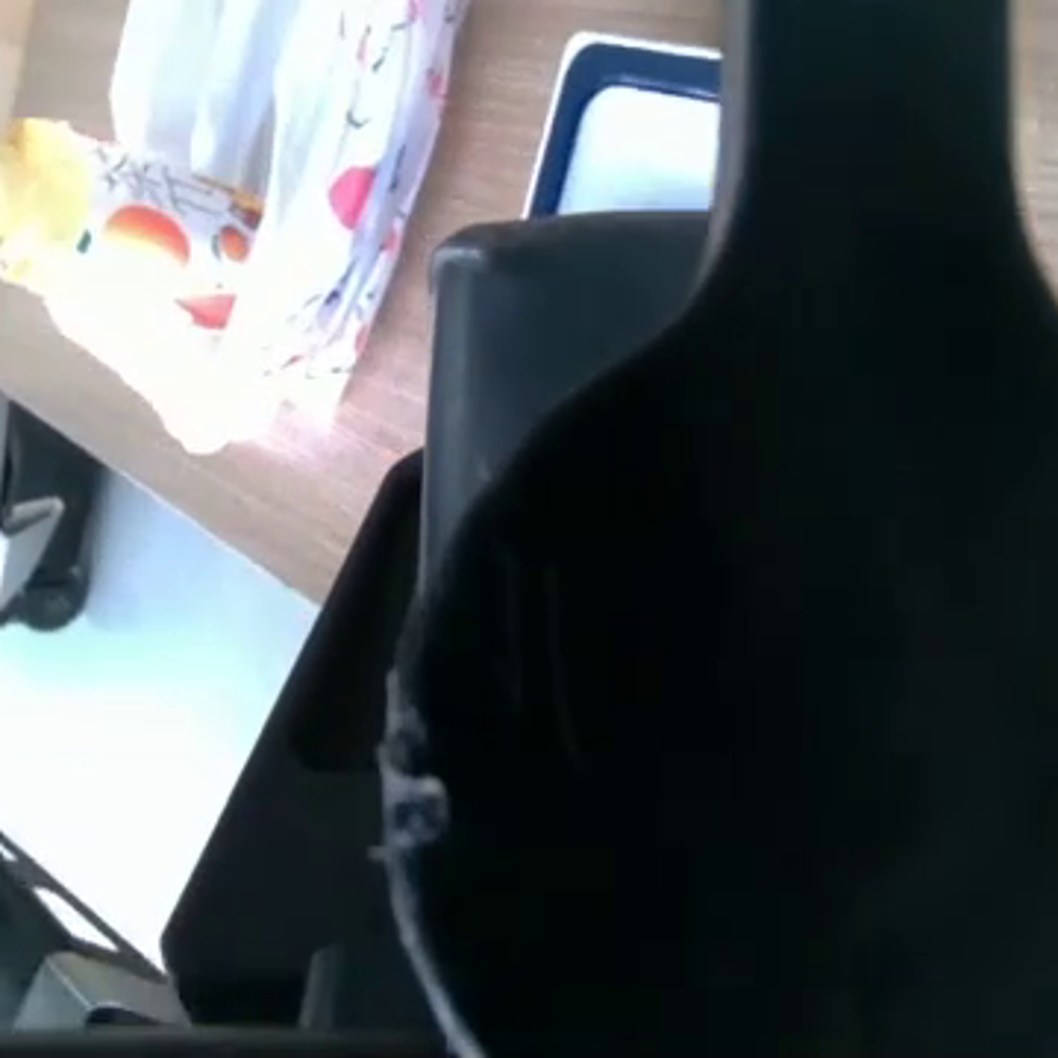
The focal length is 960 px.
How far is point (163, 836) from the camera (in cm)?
176.2
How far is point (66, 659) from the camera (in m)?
2.024
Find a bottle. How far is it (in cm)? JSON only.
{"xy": [80, 210], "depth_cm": 39.3}
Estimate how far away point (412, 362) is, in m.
0.443
